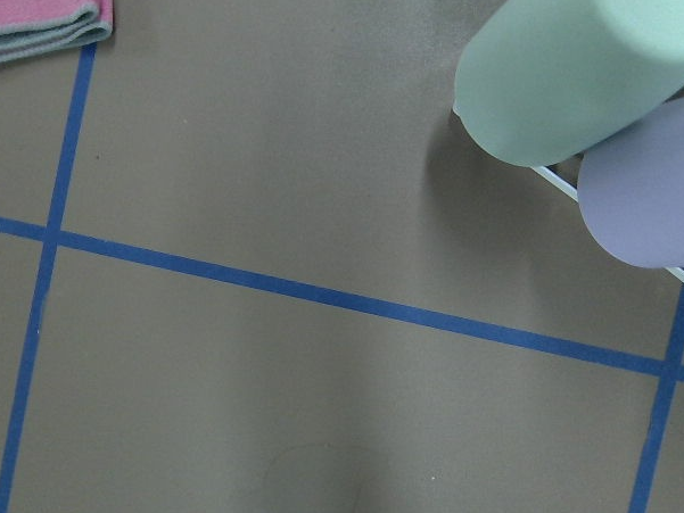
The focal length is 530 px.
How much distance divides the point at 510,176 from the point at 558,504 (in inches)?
8.04

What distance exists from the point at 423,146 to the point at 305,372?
16.1cm

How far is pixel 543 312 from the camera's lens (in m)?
0.33

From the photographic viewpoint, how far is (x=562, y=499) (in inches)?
12.87

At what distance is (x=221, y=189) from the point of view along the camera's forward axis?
33.6 centimetres

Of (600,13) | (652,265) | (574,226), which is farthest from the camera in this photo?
(574,226)

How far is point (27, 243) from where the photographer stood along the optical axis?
34.6 centimetres

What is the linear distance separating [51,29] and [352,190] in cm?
21.9

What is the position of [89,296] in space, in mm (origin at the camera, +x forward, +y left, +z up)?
(344, 167, -26)

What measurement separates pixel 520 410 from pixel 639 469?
7.9 centimetres

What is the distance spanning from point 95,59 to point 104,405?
22.8 cm

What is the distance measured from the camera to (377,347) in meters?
0.33

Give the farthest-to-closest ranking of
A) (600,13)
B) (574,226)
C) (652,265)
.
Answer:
(574,226)
(652,265)
(600,13)

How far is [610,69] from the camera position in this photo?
0.17 meters

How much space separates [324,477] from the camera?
1.105 feet

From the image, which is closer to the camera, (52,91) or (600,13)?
(600,13)

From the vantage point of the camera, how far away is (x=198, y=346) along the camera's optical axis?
34.0 cm

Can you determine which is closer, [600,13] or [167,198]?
[600,13]

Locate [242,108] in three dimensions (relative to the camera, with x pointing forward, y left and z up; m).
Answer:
(0.334, 0.063, 0.095)

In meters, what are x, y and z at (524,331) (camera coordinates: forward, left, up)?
(0.326, -0.112, -0.046)

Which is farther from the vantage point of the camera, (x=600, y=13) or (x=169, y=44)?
(x=169, y=44)

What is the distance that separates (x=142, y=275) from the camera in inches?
13.44

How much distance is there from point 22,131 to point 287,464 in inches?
11.05
